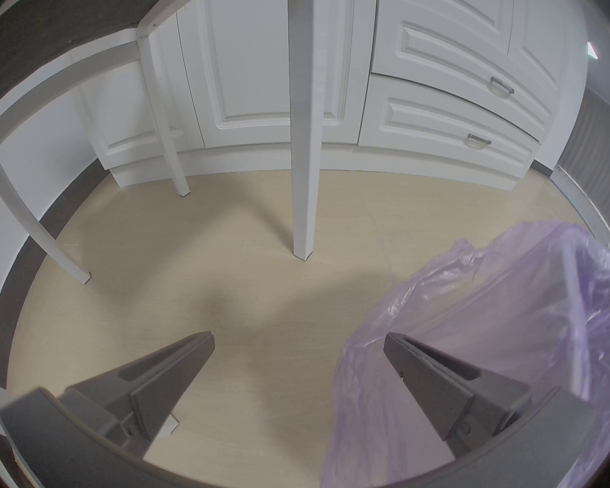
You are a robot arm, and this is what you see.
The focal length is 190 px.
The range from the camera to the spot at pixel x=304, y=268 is 317 mm.
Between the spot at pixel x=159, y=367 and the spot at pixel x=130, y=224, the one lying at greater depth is the spot at pixel x=130, y=224.
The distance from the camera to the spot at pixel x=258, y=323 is 255 mm.
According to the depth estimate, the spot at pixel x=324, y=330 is 253 mm from the camera.
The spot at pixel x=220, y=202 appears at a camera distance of 423 mm.
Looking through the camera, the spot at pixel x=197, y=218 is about 387 mm away.
